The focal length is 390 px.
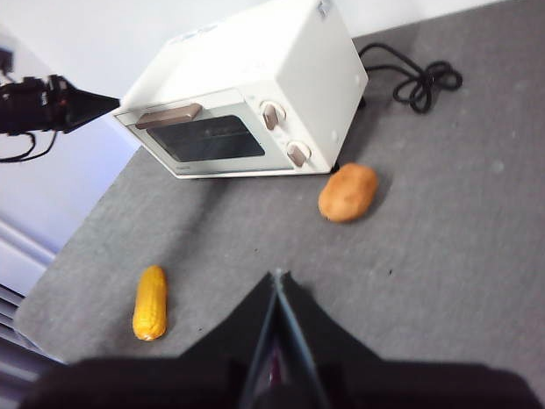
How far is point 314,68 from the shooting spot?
0.53 metres

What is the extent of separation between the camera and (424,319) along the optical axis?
16.21 inches

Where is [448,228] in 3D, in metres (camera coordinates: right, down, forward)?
(0.206, 0.028, 0.459)

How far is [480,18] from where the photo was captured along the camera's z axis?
65.5 centimetres

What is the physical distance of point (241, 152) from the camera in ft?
2.08

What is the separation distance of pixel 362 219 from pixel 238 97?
9.13 inches

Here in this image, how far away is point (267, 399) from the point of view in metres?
0.08

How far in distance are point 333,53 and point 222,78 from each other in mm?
166

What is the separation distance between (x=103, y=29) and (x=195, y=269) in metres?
0.78

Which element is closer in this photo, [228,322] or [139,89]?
[228,322]

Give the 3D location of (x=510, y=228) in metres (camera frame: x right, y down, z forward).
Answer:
(0.255, 0.026, 0.422)

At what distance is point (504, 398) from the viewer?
52mm

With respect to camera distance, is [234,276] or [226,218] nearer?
[234,276]

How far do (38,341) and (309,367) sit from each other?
0.83 m

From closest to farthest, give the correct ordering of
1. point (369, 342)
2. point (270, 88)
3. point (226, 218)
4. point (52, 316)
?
1. point (369, 342)
2. point (270, 88)
3. point (226, 218)
4. point (52, 316)

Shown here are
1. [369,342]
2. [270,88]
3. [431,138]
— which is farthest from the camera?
[431,138]

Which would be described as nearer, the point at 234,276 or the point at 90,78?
the point at 234,276

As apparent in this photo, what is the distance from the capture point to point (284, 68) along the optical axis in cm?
48.4

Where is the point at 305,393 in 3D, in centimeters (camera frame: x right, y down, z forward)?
(0.7, 3.8, 8.0)

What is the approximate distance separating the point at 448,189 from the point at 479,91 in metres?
0.18

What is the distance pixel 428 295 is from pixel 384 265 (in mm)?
64

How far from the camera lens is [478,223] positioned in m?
0.44

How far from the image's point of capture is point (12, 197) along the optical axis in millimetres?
1380
